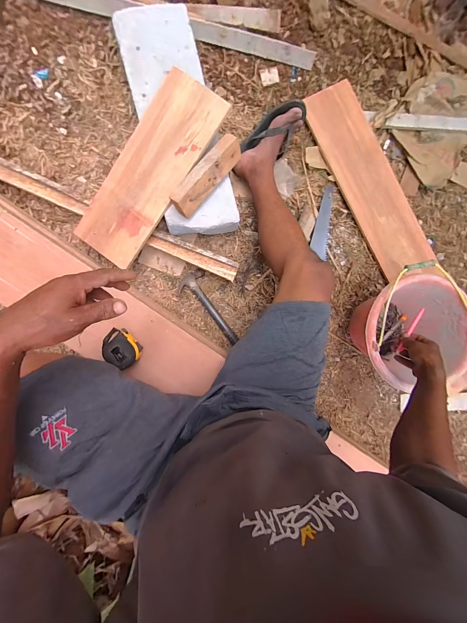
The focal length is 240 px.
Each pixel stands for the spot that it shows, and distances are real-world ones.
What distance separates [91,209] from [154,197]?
18.4 centimetres

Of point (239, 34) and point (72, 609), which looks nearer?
point (72, 609)

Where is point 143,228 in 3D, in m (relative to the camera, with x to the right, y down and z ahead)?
(-0.244, -0.224, 0.660)

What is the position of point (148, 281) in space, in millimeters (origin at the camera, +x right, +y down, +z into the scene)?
(-264, -93, 762)

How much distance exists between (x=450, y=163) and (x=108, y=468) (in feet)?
4.44

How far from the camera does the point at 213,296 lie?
78.1 cm

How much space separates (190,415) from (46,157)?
2.885 ft

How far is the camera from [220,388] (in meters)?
0.47

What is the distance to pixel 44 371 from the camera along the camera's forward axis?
14.05 inches

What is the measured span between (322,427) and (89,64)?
3.937ft

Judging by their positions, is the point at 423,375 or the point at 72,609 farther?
the point at 423,375

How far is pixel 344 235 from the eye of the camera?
2.740 ft

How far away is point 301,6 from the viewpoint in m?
0.81

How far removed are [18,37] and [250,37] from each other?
70.4 cm

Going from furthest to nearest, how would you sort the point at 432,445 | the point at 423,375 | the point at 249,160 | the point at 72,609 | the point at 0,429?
the point at 249,160, the point at 423,375, the point at 432,445, the point at 0,429, the point at 72,609

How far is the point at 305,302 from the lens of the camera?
523 millimetres

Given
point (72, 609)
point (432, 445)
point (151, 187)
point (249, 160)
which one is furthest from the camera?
point (249, 160)

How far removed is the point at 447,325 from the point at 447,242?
0.40 meters

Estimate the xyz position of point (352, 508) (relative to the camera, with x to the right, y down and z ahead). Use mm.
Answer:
(111, 184, 227)

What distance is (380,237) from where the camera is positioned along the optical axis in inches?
32.57

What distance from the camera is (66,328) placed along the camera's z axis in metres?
0.26

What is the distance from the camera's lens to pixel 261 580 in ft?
0.59

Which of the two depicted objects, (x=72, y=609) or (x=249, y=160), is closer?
(x=72, y=609)
